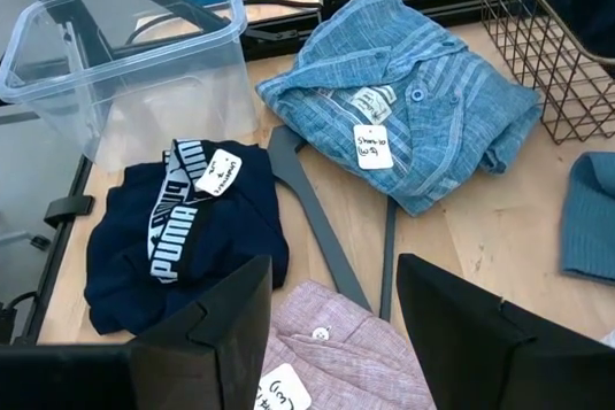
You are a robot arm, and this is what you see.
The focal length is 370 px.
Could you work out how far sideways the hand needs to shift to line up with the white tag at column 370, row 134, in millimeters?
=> From here, 64 millimeters right.
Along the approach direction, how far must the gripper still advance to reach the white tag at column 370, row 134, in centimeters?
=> Approximately 28.2 centimeters.
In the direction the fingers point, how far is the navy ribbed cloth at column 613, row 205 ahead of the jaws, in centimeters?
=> 22.4 centimeters.
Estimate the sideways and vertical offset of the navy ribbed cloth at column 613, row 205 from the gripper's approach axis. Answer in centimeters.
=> Move 28.3 centimeters right and 6.4 centimeters down.
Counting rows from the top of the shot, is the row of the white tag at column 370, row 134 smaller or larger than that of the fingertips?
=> The row number is smaller for the white tag at column 370, row 134.
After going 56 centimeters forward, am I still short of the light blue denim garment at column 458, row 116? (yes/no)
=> no
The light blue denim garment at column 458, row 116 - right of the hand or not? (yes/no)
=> yes
